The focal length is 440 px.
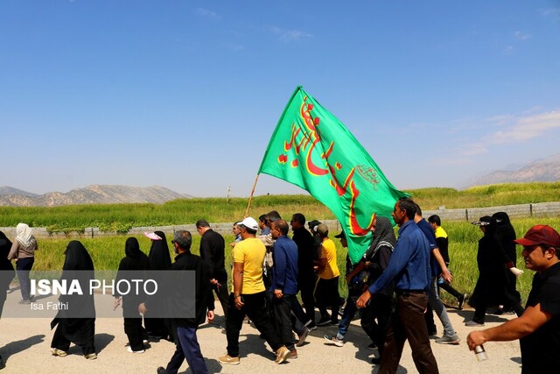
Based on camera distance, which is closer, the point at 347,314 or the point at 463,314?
the point at 347,314

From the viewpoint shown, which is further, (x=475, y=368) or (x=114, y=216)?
(x=114, y=216)

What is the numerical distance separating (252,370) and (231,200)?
3701cm

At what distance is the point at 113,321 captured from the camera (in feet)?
26.0

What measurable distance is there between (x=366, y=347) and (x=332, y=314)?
1.21m

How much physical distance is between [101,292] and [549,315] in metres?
9.87

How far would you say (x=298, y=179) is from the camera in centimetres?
698

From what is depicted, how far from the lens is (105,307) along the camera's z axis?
889 centimetres

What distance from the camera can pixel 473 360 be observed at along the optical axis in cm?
555

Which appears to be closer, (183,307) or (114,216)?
(183,307)

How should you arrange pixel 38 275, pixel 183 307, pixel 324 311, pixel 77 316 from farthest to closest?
pixel 38 275
pixel 324 311
pixel 77 316
pixel 183 307

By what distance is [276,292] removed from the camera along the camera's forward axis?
5773 mm

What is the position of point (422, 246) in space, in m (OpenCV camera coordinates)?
(1.41, 0.59, 4.37)

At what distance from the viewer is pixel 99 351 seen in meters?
6.23

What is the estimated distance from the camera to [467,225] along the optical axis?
16922 millimetres

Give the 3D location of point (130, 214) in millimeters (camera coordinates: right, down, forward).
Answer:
(-9778, 1778, 28891)

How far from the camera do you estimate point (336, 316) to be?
733 cm

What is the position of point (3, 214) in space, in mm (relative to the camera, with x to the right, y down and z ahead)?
(-20035, 1962, 31891)

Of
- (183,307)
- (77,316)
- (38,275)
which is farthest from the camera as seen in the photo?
(38,275)

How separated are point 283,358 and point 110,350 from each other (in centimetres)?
256

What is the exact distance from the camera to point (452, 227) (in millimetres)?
16812

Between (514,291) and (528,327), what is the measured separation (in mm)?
4863

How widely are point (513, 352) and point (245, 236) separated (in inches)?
152
